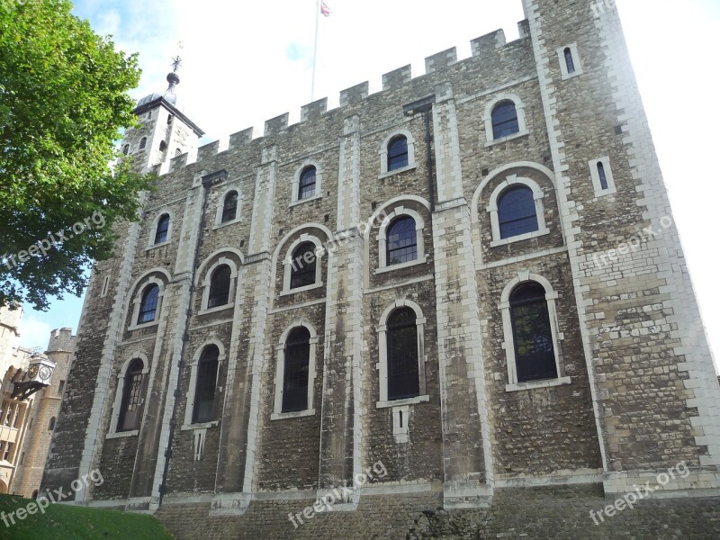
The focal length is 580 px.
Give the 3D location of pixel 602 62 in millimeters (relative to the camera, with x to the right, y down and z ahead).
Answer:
(7274, -6221, 17469)

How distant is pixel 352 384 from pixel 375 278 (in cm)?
362

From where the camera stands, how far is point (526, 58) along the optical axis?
63.5ft

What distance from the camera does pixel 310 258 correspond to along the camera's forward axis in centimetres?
2092

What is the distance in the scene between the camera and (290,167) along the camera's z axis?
2334cm

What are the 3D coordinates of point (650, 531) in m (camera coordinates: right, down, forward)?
(5.94, 5.35, 11.93)

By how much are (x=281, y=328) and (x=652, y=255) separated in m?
11.7

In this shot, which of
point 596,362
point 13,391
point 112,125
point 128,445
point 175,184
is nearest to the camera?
point 596,362

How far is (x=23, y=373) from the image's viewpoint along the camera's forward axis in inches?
1704

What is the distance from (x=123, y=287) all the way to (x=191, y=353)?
5.90 meters

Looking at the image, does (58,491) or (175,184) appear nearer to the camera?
(58,491)

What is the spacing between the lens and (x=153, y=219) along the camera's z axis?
87.7ft

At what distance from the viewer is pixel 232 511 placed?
57.5 ft

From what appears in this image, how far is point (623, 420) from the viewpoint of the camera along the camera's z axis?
1337 cm

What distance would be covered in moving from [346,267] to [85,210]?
26.0 ft

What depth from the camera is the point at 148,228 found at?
2675cm

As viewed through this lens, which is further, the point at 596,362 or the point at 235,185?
the point at 235,185

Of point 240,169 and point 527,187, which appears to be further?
point 240,169

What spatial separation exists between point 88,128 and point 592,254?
14.2 metres

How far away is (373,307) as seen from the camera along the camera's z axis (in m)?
18.5

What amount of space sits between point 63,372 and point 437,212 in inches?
1648

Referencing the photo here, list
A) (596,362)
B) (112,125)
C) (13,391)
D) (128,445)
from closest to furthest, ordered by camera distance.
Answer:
1. (596,362)
2. (112,125)
3. (128,445)
4. (13,391)

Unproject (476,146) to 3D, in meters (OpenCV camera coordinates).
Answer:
(3.79, -4.02, 18.94)
